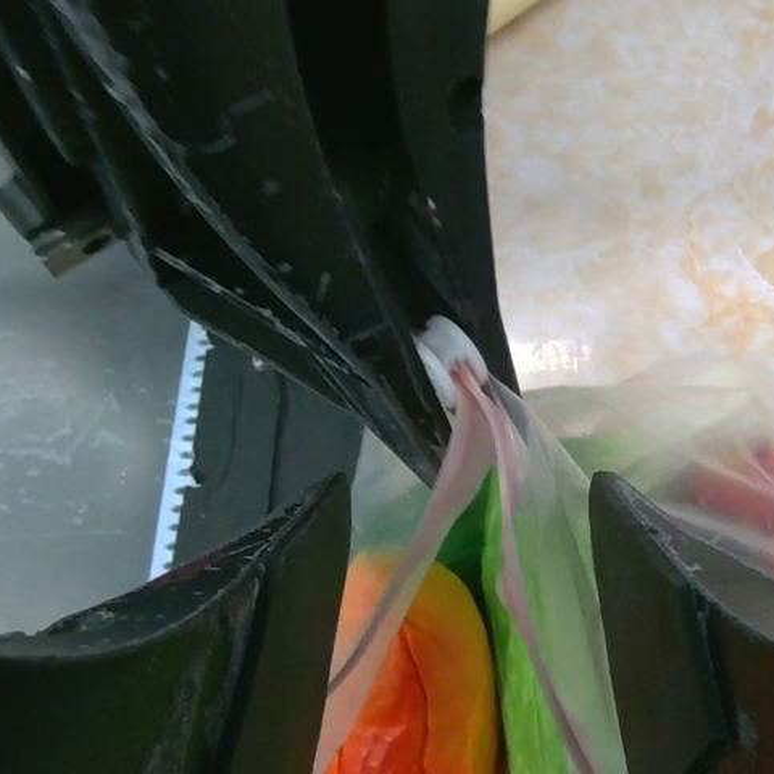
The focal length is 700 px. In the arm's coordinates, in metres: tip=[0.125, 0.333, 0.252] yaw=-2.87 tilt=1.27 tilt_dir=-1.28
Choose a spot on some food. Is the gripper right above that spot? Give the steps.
Food: at (424, 732)
Where the gripper would land: (470, 487)
Offset right in the picture ≈ -0.013 m
Offset up in the picture ≈ -0.049 m
Picture right, in the arm's axes = (cos(yaw), sin(yaw)) = (cos(-2.87), sin(-2.87)) = (-0.963, -0.268)
Picture up, in the arm's axes = (-sin(yaw), cos(yaw)) = (0.268, -0.963)
Move = offset right × picture right + offset up × picture up = -0.013 × (-0.963, -0.268) + (-0.049) × (0.268, -0.963) = (-0.001, 0.051) m
Goal = tip + move = (0.125, 0.333) + (-0.001, 0.051) = (0.124, 0.384) m
Length of the move = √((-0.001)² + 0.051²) = 0.051 m
Lined up (within 0.02 m)? 0.051 ≥ 0.02, so no
